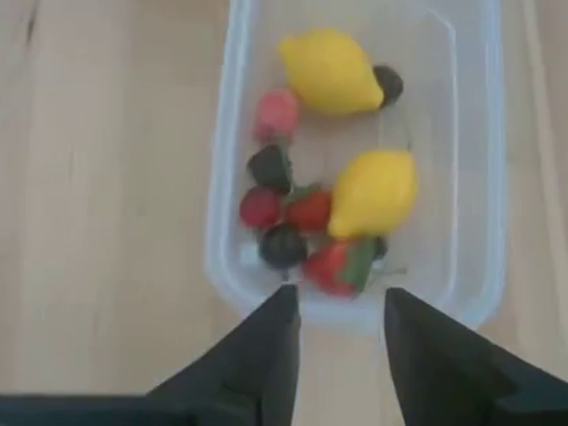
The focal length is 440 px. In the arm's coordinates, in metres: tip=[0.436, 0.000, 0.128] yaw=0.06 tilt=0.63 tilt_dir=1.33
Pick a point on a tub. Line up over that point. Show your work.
Tub: at (352, 290)
Spot straight below the gripper: (268, 335)
Offset right in the image ≈ 0.044 m
Offset up in the image ≈ 0.024 m
Image right, in the arm's axes = (cos(yaw), sin(yaw)) = (cos(0.06), sin(0.06)) = (0.998, 0.060)
Image up, in the arm's axes = (-sin(yaw), cos(yaw)) = (-0.060, 0.998)
Move = offset right × image right + offset up × image up = 0.044 × (0.998, 0.060) + 0.024 × (-0.060, 0.998) = (0.042, 0.027) m
Goal = tip + move = (0.436, 0.000) + (0.042, 0.027) = (0.478, 0.027) m
Distance to move = √(0.042² + 0.027²) = 0.050 m
Already lined up (within 0.02 m)? 0.050 ≥ 0.02, so no
